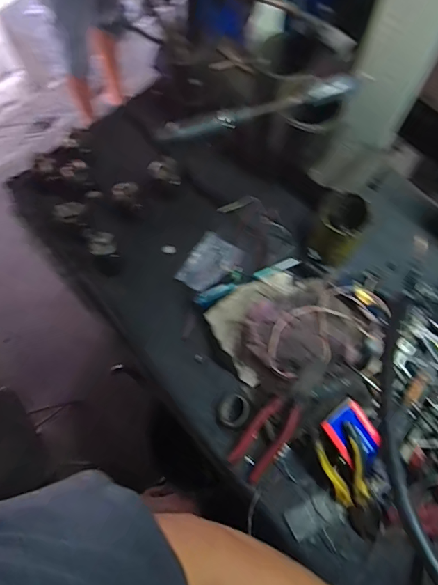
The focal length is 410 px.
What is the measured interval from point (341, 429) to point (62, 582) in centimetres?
44.4

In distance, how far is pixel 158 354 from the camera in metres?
0.689

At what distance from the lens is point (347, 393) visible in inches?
22.82

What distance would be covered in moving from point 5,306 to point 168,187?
1.062 m

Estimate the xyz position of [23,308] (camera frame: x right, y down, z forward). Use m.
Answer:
(-0.728, 0.058, 1.539)

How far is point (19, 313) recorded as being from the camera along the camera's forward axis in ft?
5.064

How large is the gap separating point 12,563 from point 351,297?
0.526 m

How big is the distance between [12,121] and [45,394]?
5.483 feet

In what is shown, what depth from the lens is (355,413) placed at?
56.4 cm

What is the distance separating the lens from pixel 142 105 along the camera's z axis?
82.4 centimetres

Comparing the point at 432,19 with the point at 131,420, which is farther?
the point at 131,420

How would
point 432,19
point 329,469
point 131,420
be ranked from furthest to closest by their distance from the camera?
point 131,420 → point 432,19 → point 329,469

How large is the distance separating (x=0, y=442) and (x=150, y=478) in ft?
1.768

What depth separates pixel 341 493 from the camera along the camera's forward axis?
56.4cm

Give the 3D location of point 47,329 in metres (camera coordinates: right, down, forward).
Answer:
(-0.610, 0.132, 1.473)

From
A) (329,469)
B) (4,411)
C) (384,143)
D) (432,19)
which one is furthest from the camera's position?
(4,411)

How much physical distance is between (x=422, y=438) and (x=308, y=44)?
57.2cm

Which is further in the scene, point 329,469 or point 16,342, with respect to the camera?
point 16,342

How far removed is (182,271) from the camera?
71.1 centimetres

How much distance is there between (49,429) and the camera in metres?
1.418

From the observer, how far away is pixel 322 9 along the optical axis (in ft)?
1.810

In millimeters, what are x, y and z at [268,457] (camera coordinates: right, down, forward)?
(71, 236, 592)

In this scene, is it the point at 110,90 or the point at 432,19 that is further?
the point at 110,90
